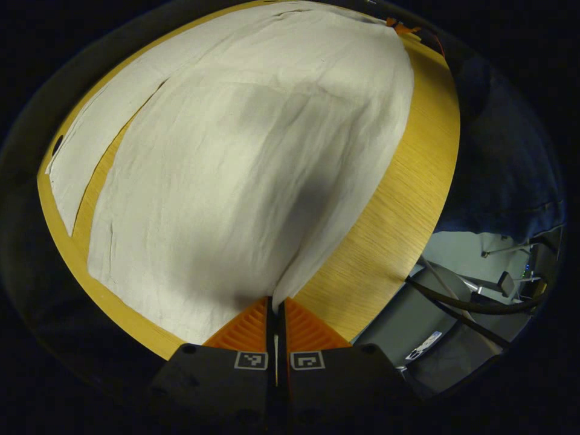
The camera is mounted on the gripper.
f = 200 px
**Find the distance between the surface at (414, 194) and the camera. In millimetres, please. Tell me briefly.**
It's about 124 mm away.

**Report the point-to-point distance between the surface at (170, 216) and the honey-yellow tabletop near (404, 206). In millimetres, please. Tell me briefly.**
About 170 mm, straight-line.

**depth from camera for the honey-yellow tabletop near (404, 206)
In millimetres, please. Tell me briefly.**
I'd say 124 mm.

